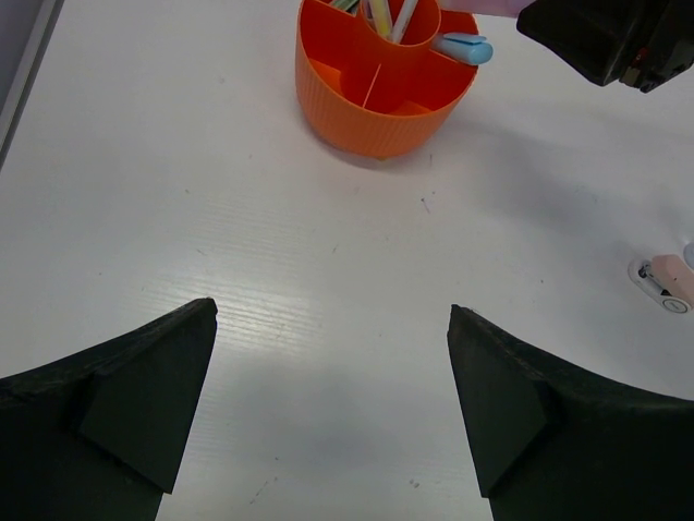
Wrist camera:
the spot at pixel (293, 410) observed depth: 0.354 m.
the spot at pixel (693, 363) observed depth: 0.426 m.
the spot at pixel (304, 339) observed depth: 0.368 m.
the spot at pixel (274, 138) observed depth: 0.403 m.
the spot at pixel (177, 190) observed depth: 0.378 m.
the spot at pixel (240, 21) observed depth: 0.425 m.
